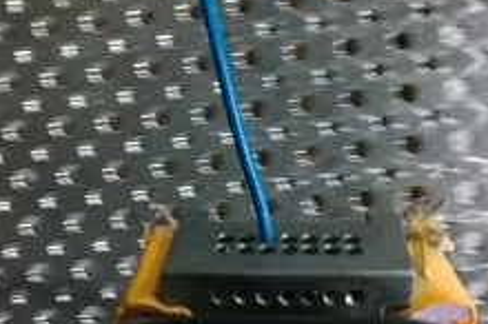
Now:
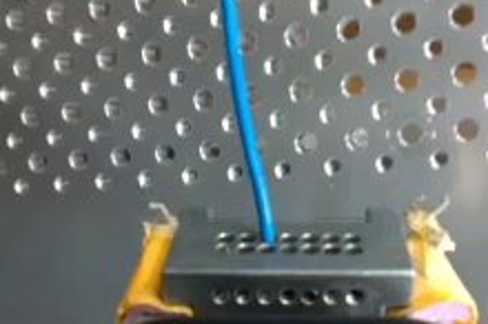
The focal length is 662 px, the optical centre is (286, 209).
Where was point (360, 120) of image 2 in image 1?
out of view
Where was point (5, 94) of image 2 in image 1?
out of view
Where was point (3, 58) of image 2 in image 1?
out of view
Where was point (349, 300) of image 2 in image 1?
moved
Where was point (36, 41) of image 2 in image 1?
out of view
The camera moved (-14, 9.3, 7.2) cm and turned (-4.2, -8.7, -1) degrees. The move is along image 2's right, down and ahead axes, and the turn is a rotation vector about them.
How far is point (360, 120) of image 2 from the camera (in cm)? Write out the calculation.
In image 1: out of view, so can't triangulate
Estimated depth ≈ 25.2 cm
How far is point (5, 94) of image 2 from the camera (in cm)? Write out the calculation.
In image 1: out of view, so can't triangulate
Estimated depth ≈ 29.1 cm
